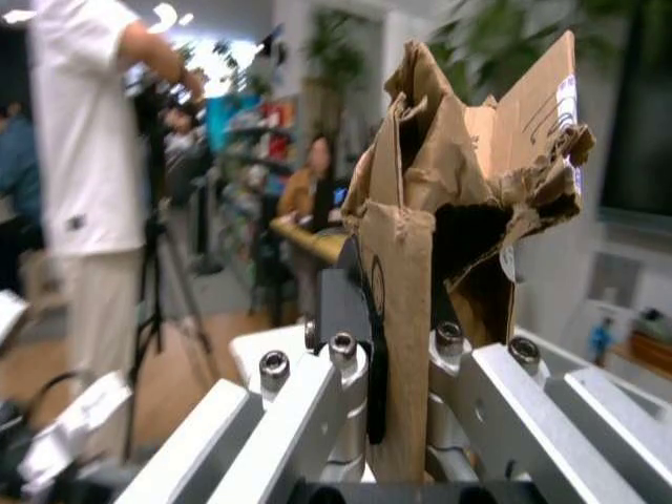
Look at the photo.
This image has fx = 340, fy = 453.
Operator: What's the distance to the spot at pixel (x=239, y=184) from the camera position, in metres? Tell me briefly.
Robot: The depth of the spot at pixel (x=239, y=184) is 3.962 metres.
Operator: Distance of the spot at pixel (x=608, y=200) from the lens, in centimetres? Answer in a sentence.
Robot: From the lens, the spot at pixel (x=608, y=200) is about 205.4 centimetres away.
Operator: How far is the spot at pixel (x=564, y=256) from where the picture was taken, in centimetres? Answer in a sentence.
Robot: Along the camera's viewing axis, the spot at pixel (x=564, y=256) is 239.4 centimetres out.
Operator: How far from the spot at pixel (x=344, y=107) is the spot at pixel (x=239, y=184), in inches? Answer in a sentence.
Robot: Going straight from the spot at pixel (x=239, y=184) to the spot at pixel (x=344, y=107) covers 54.0 inches.
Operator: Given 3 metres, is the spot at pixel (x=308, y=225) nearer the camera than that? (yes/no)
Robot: yes
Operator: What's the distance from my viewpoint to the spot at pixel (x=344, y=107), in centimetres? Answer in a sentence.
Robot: The spot at pixel (x=344, y=107) has a depth from the camera of 370.7 centimetres.
